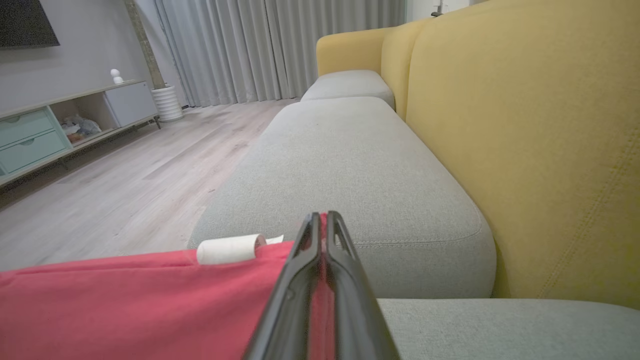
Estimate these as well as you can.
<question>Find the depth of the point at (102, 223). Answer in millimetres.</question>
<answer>roughly 1149 mm</answer>
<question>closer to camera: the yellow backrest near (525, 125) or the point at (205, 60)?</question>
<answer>the yellow backrest near (525, 125)</answer>
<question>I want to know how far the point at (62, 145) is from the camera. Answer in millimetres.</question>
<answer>roughly 1684 mm</answer>
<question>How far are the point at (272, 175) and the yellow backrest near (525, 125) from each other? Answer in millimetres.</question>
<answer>roughly 466 mm</answer>
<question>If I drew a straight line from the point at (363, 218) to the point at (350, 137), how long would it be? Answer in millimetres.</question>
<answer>roughly 359 mm</answer>
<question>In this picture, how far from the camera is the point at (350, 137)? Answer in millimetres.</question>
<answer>roughly 707 mm</answer>
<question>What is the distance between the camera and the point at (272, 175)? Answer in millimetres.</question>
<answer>roughly 560 mm</answer>
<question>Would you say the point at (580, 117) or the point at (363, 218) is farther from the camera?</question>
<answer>the point at (363, 218)</answer>
